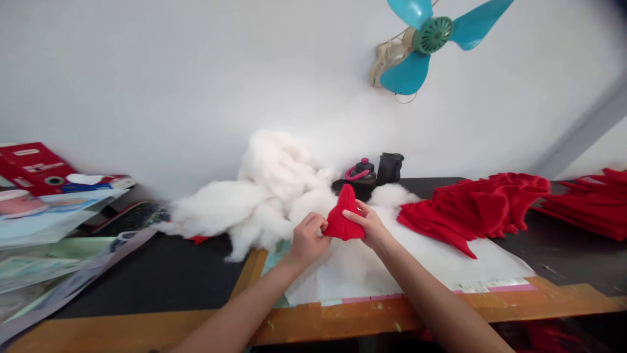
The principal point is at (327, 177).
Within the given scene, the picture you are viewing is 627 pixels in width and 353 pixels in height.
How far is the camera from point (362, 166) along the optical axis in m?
0.65

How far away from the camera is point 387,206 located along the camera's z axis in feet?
1.64

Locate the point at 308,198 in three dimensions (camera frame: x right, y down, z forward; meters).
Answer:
(-0.049, 0.074, 0.405)

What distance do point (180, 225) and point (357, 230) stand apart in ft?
1.43

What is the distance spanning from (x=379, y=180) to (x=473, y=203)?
1.060ft

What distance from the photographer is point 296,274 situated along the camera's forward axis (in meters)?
0.26

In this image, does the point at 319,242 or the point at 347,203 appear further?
the point at 347,203

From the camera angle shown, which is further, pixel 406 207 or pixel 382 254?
pixel 406 207

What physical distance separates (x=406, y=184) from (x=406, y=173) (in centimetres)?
8.7

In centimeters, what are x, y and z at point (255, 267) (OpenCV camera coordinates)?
(-15.5, 26.1, 33.4)

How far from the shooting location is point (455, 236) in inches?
15.26

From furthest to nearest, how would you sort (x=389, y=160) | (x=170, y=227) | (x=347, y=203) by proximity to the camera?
(x=389, y=160), (x=170, y=227), (x=347, y=203)

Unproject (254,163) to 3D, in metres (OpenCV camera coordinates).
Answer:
(-0.193, -0.047, 0.413)

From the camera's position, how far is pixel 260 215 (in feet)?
1.23

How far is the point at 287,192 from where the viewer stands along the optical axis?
44.1cm

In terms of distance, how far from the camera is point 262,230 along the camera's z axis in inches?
14.44

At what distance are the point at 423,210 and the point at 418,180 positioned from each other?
0.39m

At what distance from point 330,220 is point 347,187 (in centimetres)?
10.4

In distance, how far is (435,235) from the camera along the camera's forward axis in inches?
15.57

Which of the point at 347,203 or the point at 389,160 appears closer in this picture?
the point at 347,203

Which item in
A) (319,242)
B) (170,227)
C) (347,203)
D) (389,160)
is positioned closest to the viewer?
(319,242)

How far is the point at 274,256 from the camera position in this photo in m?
0.36

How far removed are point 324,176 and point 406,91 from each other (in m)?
0.42
